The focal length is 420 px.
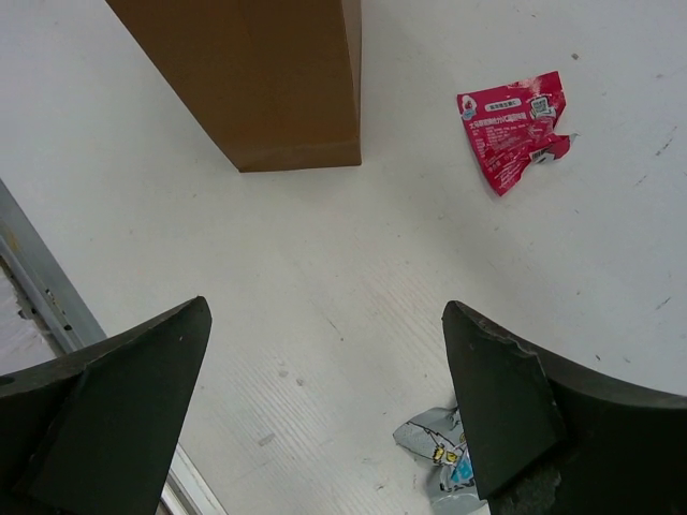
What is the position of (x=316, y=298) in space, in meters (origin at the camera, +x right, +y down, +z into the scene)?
(-0.023, 0.029, 0.352)

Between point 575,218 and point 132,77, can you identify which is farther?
point 132,77

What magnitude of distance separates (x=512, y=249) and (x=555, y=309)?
0.059 meters

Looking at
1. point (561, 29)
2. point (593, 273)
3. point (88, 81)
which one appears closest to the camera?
point (593, 273)

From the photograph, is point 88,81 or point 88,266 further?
point 88,81

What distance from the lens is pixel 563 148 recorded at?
0.340m

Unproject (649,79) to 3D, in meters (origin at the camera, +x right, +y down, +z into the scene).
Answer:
(0.272, -0.164, 0.370)

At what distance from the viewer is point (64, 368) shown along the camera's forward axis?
84 millimetres

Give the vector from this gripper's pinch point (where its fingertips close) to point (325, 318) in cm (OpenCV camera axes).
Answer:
(-0.9, 2.8, 19.9)

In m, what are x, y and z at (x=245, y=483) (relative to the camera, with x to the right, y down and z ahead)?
(-0.077, 0.172, 0.326)

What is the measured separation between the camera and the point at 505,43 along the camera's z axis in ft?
1.270

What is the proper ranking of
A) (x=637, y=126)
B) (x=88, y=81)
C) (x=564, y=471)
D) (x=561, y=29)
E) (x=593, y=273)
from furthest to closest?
1. (x=88, y=81)
2. (x=561, y=29)
3. (x=637, y=126)
4. (x=593, y=273)
5. (x=564, y=471)

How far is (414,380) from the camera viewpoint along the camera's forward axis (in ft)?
1.093

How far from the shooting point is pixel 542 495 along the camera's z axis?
3.10 inches

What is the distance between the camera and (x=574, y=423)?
2.64 inches

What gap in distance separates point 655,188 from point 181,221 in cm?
40.9

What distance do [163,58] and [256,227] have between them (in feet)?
0.544

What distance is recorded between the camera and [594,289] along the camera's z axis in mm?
337

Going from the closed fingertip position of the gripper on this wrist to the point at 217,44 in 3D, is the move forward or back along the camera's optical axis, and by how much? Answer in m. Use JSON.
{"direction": "forward", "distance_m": 0.069}

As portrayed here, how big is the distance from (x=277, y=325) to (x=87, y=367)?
0.268 metres

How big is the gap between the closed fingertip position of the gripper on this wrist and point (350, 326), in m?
0.199

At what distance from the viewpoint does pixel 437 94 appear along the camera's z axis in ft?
1.252

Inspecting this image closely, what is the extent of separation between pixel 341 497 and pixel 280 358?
11.5 centimetres

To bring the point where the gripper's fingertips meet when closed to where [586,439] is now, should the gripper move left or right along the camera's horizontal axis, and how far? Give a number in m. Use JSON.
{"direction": "right", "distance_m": 0.044}

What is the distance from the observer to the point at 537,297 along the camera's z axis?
1.112 ft

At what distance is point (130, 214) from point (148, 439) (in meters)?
0.325
